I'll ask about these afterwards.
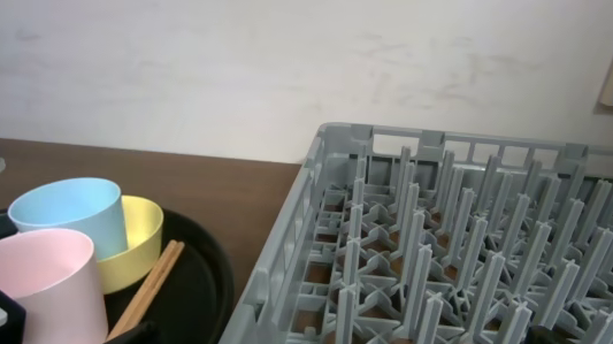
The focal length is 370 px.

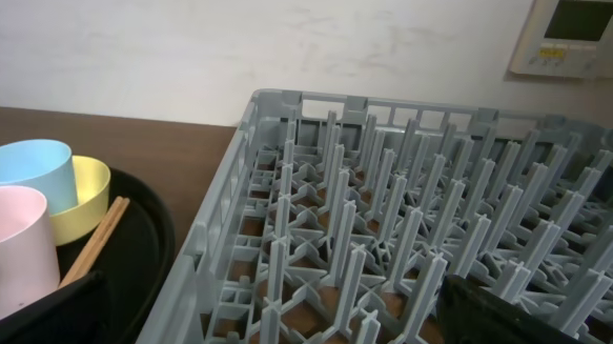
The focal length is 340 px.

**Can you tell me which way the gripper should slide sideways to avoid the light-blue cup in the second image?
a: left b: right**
b

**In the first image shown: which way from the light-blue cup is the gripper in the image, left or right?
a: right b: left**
a

